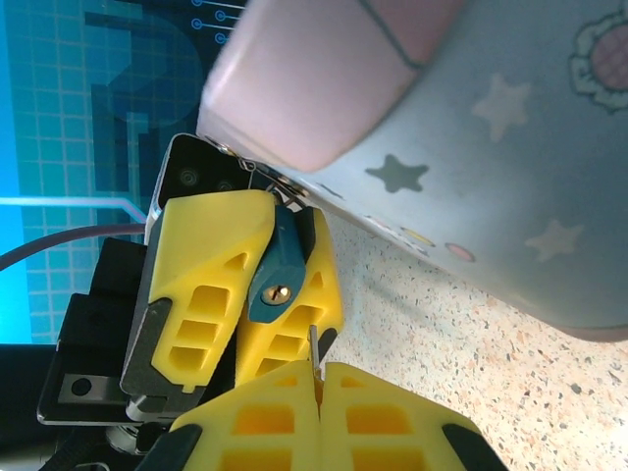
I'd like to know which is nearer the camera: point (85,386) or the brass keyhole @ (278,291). The brass keyhole @ (278,291)
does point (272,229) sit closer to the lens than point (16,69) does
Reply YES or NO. YES
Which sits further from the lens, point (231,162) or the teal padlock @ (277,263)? Point (231,162)
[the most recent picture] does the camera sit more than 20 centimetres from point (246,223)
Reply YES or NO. NO
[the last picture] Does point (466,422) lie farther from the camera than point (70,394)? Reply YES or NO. NO
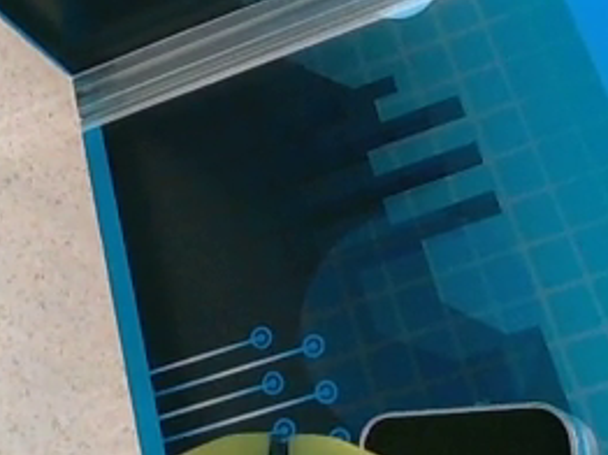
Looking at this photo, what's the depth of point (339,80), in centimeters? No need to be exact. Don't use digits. Seventy-seven centimetres
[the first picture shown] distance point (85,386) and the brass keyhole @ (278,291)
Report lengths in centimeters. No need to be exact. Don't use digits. Nine centimetres
